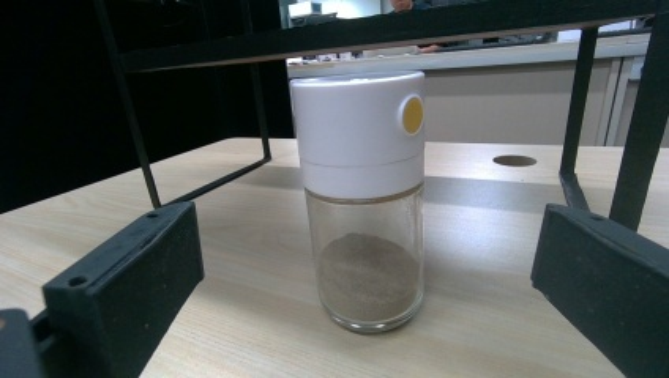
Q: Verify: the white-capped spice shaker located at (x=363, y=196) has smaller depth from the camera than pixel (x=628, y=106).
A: yes
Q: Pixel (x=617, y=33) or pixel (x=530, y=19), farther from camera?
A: pixel (x=617, y=33)
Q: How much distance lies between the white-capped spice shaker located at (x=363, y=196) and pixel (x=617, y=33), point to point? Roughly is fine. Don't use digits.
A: one hundred eighty-five centimetres
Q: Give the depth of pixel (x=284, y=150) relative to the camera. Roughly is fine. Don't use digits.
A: seventy centimetres
